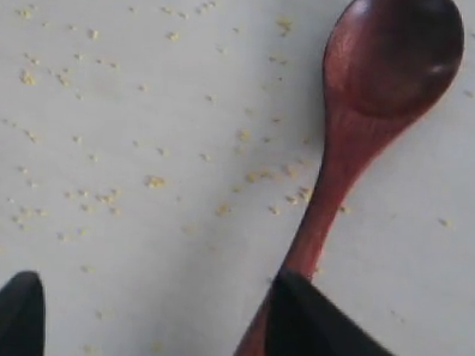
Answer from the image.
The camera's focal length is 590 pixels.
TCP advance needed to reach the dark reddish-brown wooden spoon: 9 centimeters
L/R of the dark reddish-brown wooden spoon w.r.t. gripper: Right
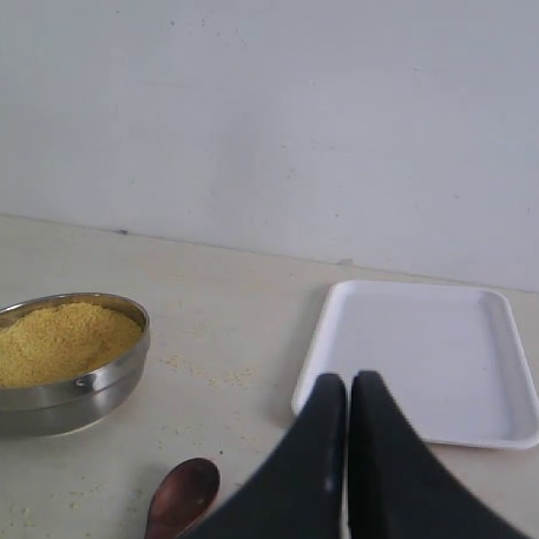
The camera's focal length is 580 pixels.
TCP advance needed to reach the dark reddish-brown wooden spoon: 20 centimeters
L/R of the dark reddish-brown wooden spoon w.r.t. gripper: Left
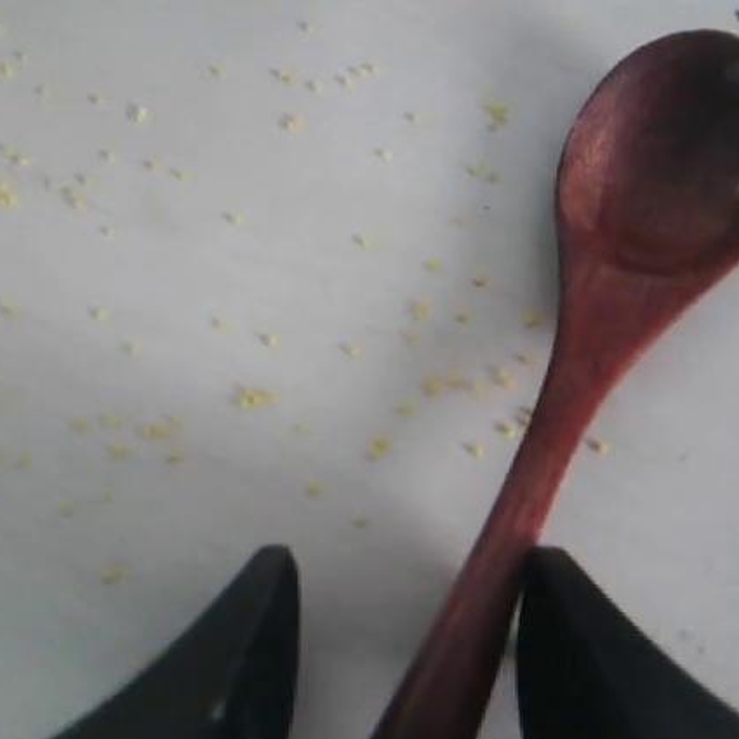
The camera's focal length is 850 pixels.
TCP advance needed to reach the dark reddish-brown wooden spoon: 6 centimeters
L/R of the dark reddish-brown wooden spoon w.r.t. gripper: Right
